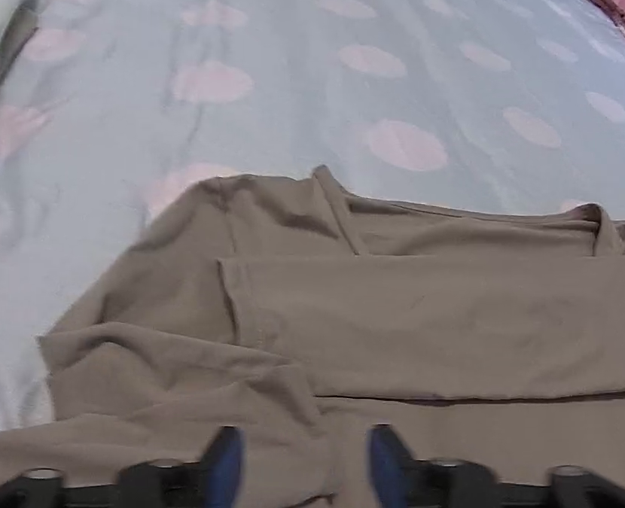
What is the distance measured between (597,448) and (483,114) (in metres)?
0.361

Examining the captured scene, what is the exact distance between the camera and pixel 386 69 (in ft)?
1.843

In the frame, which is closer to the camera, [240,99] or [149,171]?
[149,171]

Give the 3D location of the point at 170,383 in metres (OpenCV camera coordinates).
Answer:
(-0.067, 0.060, 0.252)

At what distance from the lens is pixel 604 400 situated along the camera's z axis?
1.064ft

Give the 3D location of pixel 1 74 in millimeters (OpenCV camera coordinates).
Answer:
(-271, -164, 423)

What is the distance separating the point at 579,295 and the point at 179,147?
0.314m

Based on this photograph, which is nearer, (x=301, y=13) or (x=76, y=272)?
(x=76, y=272)

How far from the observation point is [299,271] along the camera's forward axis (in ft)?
1.070

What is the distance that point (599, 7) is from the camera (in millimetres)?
1066

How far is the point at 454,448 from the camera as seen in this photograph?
281 millimetres

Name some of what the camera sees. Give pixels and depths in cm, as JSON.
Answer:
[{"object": "dotted grey bedsheet", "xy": [306, 29], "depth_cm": 58.9}, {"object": "taupe long-sleeved shirt", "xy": [457, 315], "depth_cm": 33.7}]

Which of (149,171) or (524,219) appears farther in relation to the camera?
(524,219)

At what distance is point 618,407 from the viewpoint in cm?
32.3

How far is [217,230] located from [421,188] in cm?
17.4

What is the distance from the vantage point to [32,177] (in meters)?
0.354

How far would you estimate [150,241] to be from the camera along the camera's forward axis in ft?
1.026

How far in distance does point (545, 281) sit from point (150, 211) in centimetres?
27.7
